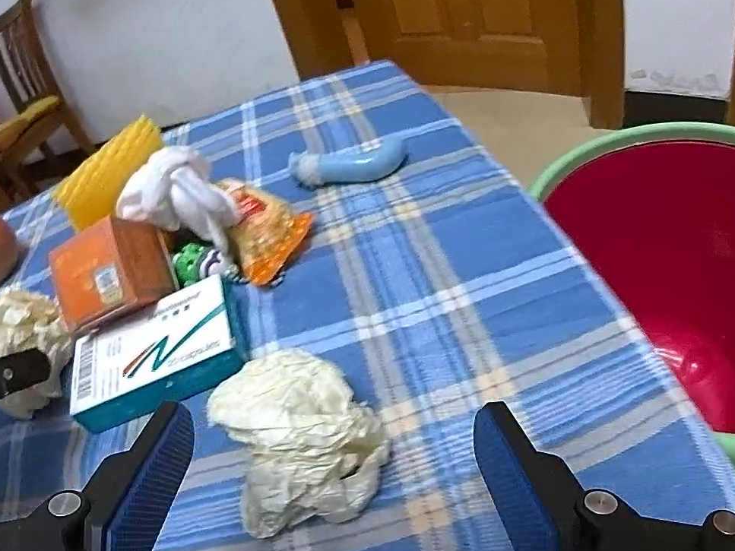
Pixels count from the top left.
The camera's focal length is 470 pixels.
(1) If the image is revealed gradually from the bottom up, which of the light blue curved tube near (x=375, y=163) or the tissue near (x=320, y=448) appears first?
Solution: the tissue
(2) Which is safer from a crop that removes the bottom part of the photo, the tissue near (x=320, y=448) or the light blue curved tube near (x=375, y=163)?
Solution: the light blue curved tube
(3) If this photo were printed on thin paper and viewed from the back against a light, which side would the orange carton near (x=113, y=270) be on, left or right?
Solution: right
